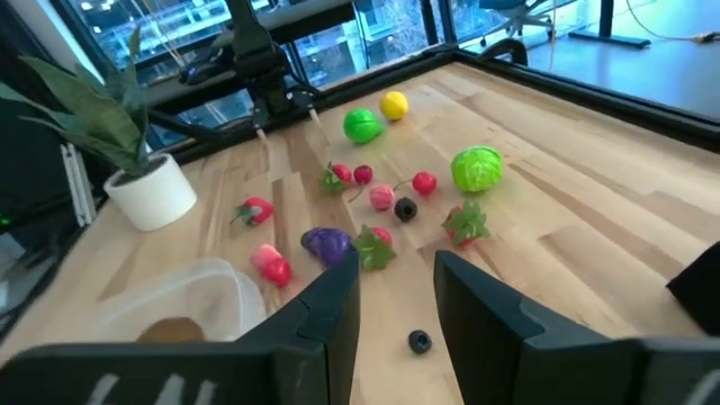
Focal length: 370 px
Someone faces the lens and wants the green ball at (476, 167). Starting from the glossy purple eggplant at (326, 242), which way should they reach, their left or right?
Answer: Left.
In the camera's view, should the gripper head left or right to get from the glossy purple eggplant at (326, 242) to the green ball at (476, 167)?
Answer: Right.
